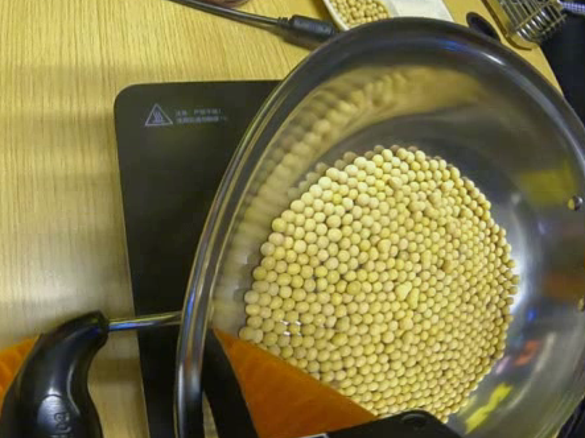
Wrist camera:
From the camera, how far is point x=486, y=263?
Roughly 240 mm
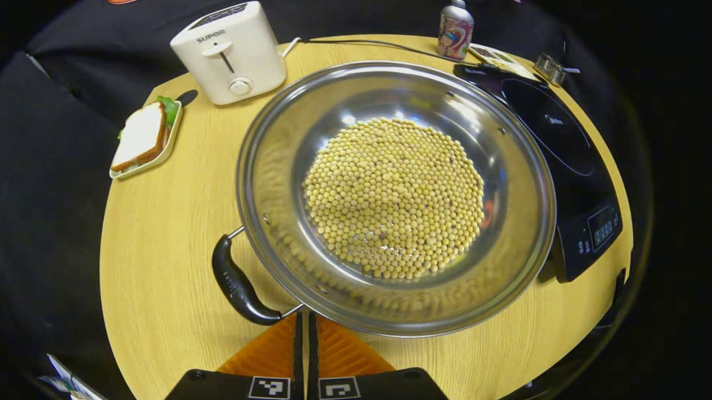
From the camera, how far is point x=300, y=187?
Roughly 209 mm
